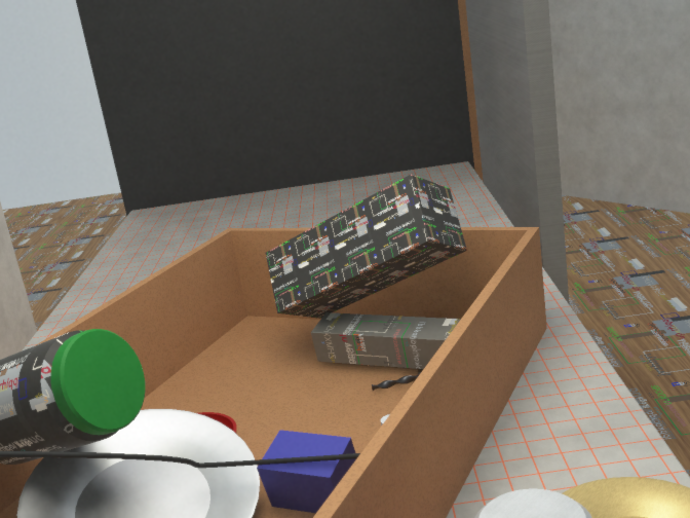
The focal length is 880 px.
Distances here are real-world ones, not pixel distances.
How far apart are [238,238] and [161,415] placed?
14.05 inches

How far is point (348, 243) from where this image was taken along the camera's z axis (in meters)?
0.894

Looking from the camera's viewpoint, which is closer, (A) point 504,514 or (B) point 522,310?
(A) point 504,514

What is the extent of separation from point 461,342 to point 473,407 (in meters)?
0.068

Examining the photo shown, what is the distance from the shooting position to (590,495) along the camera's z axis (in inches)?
26.14

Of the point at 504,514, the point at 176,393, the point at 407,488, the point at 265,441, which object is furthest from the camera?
the point at 176,393

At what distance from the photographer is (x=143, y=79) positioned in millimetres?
1718

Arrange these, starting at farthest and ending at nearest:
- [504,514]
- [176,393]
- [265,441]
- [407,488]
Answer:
[176,393] > [265,441] > [407,488] > [504,514]

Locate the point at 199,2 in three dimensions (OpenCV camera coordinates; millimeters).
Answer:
(-275, -485, 1674)

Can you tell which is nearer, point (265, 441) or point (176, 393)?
point (265, 441)

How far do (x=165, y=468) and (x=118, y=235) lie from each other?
0.934m

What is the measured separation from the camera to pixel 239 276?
1131mm

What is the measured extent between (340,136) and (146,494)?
112.5cm

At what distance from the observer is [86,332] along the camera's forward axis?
27.12 inches

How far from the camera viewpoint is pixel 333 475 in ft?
2.253

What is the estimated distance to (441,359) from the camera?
681 millimetres

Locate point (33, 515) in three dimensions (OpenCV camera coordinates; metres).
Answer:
(-0.247, 0.203, 0.703)

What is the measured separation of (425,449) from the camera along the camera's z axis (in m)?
0.646

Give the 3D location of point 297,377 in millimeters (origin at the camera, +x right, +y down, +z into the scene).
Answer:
(-52, 129, 956)

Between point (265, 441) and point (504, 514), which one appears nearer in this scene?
point (504, 514)

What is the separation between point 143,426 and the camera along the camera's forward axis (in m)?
0.790

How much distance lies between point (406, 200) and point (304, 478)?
0.294 metres

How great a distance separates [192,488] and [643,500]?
14.30 inches
